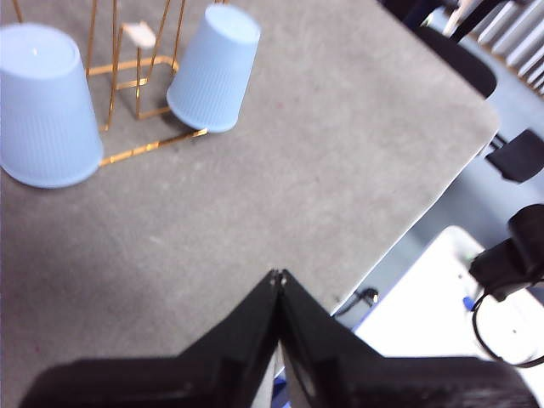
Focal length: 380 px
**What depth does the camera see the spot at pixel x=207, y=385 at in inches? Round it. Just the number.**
2

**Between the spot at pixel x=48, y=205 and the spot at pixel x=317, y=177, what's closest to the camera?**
spot at pixel x=48, y=205

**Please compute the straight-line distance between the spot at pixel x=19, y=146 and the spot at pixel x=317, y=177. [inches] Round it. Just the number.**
13

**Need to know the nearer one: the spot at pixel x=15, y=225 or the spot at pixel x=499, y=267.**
spot at pixel x=15, y=225

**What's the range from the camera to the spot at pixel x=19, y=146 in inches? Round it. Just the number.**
12

